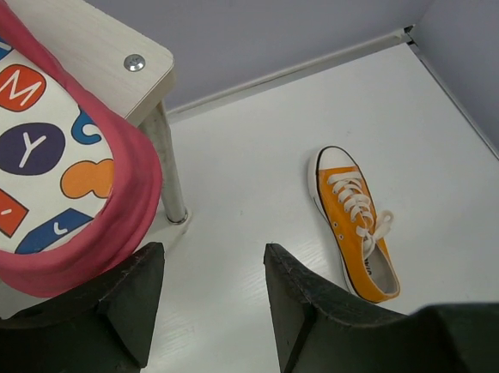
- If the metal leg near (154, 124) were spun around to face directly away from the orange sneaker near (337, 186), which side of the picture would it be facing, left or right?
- left
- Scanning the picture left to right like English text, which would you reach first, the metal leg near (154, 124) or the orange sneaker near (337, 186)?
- the metal leg
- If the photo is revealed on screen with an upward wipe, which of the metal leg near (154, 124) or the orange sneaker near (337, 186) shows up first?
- the orange sneaker
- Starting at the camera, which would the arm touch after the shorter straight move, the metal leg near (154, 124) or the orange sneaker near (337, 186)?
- the metal leg
